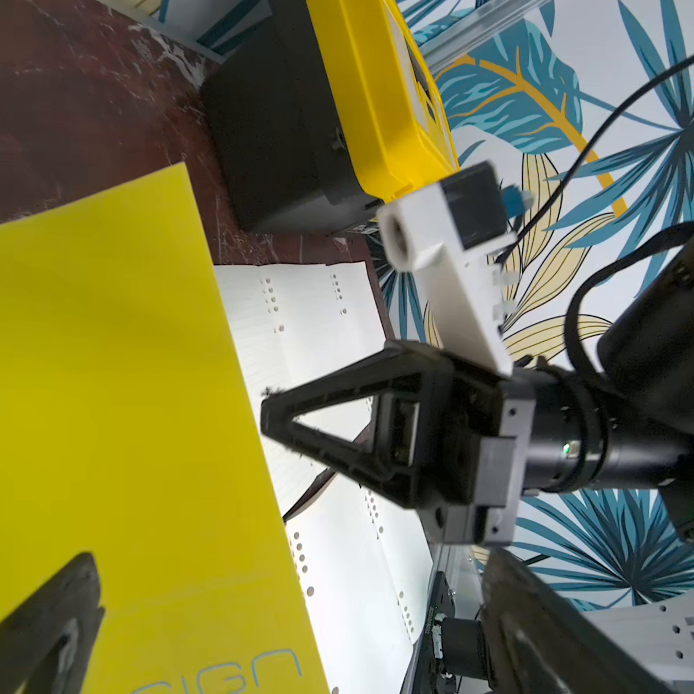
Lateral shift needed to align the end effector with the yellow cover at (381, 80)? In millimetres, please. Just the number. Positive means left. -69
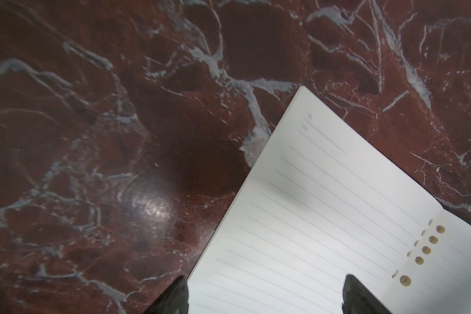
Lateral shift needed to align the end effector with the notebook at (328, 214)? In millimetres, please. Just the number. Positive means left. -43
